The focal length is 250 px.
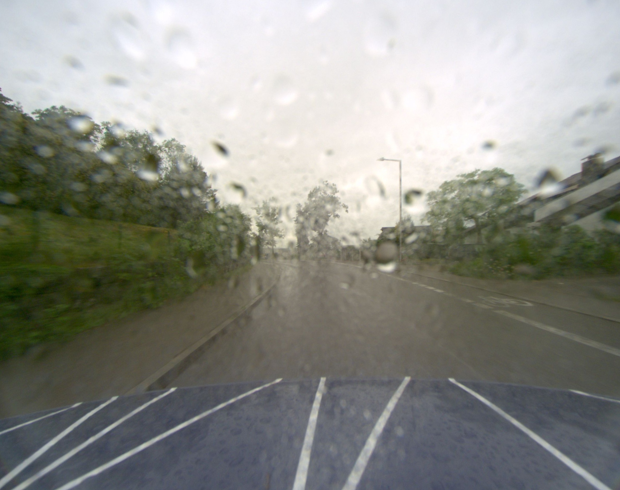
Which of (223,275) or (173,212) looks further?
(173,212)

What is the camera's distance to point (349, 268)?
787 inches

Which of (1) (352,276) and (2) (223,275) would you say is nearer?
(2) (223,275)

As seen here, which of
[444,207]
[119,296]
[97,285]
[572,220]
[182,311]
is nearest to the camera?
[97,285]

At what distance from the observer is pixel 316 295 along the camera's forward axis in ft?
30.4

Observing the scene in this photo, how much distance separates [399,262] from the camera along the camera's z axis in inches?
756

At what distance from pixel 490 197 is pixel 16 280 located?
71.2 ft

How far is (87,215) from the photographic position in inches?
596

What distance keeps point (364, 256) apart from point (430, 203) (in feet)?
34.3

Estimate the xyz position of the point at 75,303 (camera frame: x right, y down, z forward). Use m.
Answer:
(-4.39, 1.12, 4.94)

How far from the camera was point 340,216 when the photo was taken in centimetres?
4819

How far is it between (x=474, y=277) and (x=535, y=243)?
2452mm

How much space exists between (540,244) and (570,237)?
3.71 feet

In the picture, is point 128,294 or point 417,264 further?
point 417,264

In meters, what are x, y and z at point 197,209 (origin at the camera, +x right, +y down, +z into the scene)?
(-10.84, -3.41, 25.11)

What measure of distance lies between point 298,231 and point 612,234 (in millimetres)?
54112

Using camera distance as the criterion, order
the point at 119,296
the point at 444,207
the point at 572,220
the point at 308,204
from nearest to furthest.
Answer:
the point at 119,296, the point at 572,220, the point at 444,207, the point at 308,204

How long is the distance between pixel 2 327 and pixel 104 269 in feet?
7.19

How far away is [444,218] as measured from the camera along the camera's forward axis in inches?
735

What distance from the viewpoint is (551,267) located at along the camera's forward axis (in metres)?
8.91

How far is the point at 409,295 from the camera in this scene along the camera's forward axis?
802 cm

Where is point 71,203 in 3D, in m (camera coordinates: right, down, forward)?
(-12.43, -2.14, 13.90)

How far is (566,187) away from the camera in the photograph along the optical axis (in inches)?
676
